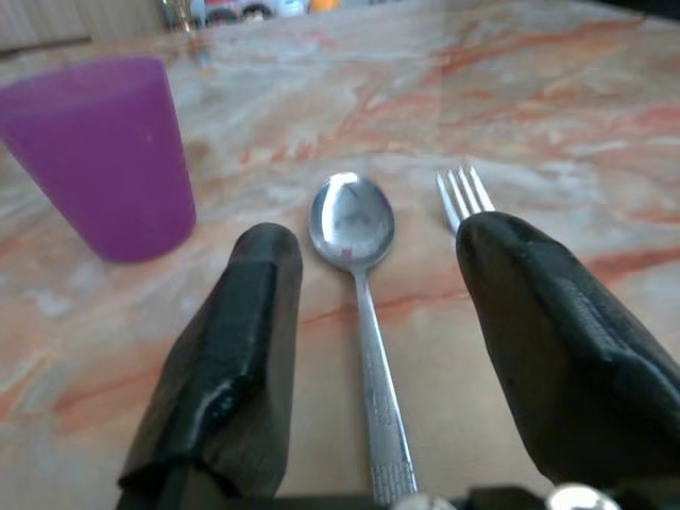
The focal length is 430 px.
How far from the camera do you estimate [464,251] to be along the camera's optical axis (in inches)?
4.08

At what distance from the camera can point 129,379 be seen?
155 mm

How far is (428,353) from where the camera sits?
147 millimetres

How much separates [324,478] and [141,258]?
144 millimetres

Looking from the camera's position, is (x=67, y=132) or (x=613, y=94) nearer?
(x=67, y=132)

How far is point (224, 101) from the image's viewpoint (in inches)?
16.05

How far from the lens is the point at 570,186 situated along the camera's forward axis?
221mm

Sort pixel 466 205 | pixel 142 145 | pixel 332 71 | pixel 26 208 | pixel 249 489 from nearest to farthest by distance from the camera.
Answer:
pixel 249 489
pixel 142 145
pixel 466 205
pixel 26 208
pixel 332 71

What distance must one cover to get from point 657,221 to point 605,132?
0.326ft

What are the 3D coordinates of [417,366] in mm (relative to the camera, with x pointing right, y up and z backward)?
(26, -38, -143)

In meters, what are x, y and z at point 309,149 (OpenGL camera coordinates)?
(-0.020, 0.070, -0.295)

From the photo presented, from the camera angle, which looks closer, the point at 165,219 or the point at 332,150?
the point at 165,219

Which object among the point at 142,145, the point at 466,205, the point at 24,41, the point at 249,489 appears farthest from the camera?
the point at 24,41

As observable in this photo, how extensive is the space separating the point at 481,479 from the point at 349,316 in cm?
7.2

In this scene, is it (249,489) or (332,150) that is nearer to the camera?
(249,489)

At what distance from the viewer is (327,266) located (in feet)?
0.626

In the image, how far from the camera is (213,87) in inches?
17.75

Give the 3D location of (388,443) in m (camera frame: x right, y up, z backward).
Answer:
(0.014, -0.055, -0.124)

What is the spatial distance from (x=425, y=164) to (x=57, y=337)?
0.673ft

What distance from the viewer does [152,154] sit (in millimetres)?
187

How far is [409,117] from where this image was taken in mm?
321

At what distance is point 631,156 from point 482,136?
8.4 cm

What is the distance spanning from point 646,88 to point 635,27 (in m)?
0.207
